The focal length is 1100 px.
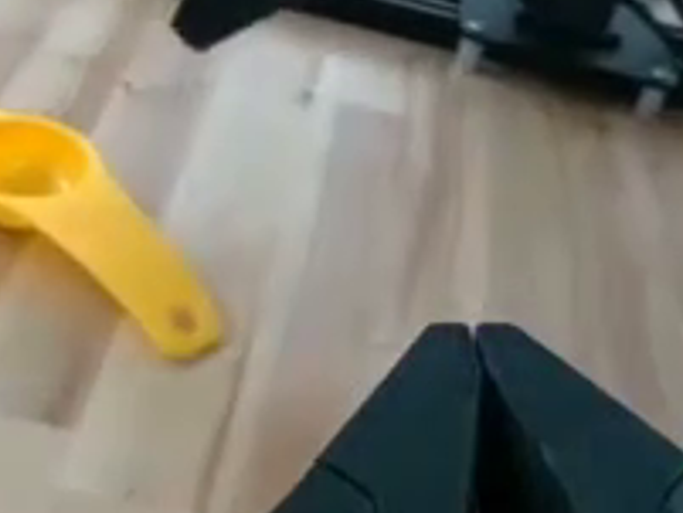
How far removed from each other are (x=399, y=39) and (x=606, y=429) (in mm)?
560

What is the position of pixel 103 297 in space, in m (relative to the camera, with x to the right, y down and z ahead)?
(-0.085, 0.014, 0.403)

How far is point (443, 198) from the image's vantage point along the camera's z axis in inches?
19.81

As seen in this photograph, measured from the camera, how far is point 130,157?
475mm

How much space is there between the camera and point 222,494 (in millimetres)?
347

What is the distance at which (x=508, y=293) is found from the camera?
0.459 metres

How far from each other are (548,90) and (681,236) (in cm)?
13.2

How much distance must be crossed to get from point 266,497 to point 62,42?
0.281 metres

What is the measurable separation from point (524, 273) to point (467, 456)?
15.83 inches

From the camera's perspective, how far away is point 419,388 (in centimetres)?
8.8

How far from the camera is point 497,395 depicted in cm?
8.8

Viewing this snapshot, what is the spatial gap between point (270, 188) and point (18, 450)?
176mm

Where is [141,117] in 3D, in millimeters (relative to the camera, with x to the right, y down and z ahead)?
(-90, -64, 501)

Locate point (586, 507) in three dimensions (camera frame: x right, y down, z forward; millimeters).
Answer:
(15, 16, 69)

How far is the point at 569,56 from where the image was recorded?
1.986 feet

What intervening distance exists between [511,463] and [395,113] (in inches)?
18.90

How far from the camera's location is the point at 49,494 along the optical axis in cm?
33.3

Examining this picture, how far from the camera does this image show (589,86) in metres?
0.619
